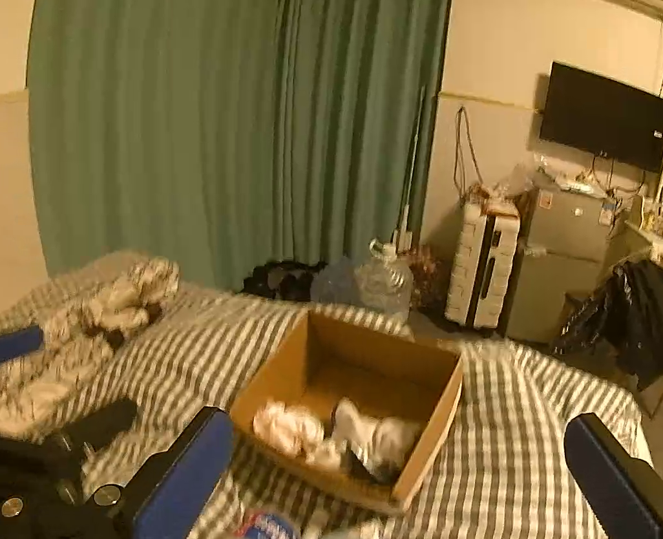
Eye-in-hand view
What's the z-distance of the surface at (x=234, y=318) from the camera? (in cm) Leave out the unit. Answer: 67.2
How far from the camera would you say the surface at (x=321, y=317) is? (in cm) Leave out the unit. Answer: 53.2
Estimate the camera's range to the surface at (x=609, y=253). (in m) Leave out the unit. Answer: 1.703
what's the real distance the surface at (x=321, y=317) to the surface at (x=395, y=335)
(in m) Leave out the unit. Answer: 0.109
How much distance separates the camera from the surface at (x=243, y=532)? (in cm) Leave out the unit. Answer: 34.4
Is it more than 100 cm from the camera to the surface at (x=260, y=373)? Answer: no
